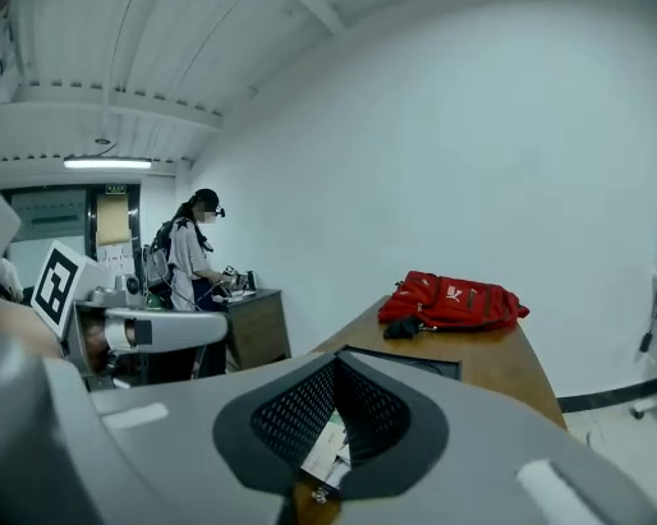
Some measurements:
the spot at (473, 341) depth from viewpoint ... 43cm
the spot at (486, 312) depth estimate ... 50cm
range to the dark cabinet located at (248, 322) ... 141cm
